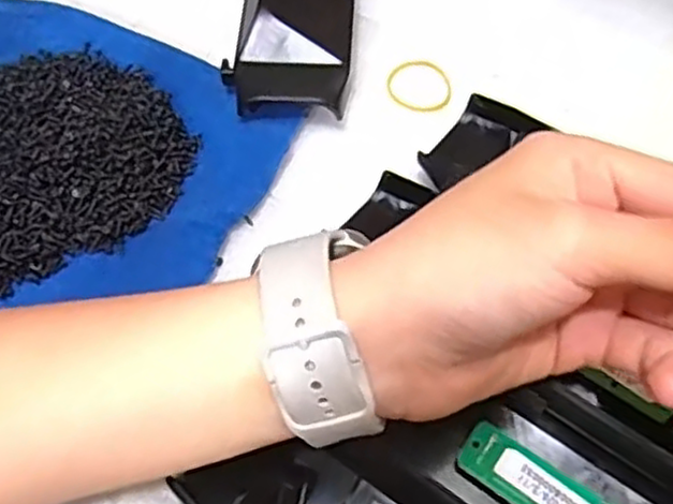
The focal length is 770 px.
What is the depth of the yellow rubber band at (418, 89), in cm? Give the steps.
Edge pixels: (385, 86), (451, 86)
Actual span ≈ 3.0 cm
Span in pixels = 451 − 385 = 66 px
Depth = focal length × actual span ÷ span in pixels = 770 × 3.0 ÷ 66 = 35.0 cm
